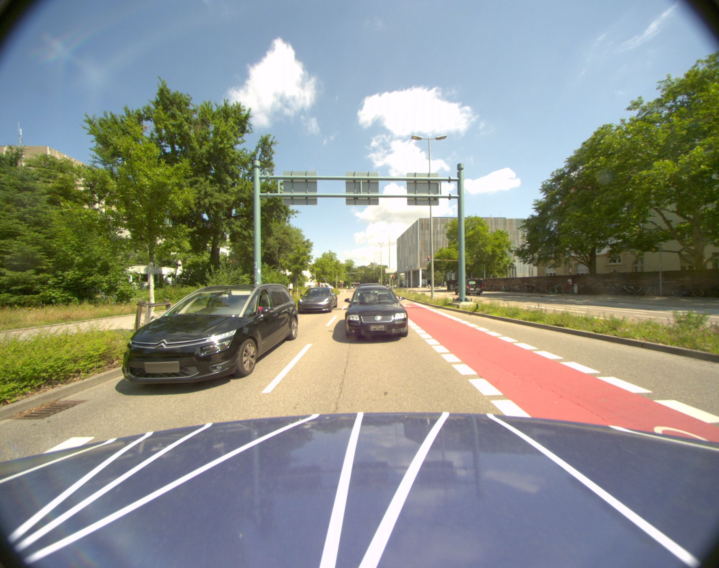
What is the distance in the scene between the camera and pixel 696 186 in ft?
51.1

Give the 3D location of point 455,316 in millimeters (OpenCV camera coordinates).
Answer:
(4336, 1332, 11558)

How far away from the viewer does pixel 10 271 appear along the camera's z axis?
38.2 feet

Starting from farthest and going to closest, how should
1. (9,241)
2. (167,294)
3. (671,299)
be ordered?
(671,299) > (167,294) > (9,241)

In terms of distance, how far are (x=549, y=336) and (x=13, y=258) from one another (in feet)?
71.1

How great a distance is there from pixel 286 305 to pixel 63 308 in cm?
1278

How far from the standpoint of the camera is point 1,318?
8.85 meters

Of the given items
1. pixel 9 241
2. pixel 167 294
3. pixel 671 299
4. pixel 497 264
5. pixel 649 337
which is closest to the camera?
pixel 649 337

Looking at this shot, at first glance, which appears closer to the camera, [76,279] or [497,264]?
[76,279]

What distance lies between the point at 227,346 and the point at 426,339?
5165 millimetres

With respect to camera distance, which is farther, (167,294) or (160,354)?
(167,294)

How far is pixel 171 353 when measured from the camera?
3493 millimetres

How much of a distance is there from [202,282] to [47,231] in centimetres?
1017

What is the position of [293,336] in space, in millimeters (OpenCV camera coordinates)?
(-1919, 1399, 7208)

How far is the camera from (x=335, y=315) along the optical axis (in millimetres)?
13402

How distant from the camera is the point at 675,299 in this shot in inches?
771

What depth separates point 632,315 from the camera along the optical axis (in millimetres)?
12416

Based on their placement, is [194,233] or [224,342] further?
[194,233]

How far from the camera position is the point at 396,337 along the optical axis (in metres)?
6.45

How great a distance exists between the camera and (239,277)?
2323 cm

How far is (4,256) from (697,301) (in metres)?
40.2

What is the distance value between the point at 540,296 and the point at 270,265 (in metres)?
35.1

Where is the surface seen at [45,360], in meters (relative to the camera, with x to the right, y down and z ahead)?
(-4.84, 1.12, 3.88)
